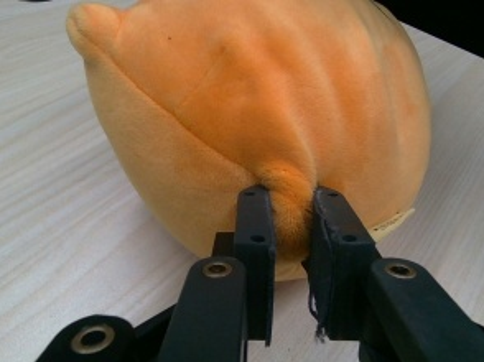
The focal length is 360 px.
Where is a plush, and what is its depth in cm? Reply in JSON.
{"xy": [252, 92], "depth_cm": 8.8}
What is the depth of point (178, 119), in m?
0.094
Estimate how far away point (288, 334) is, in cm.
15.2
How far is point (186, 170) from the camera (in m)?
0.096
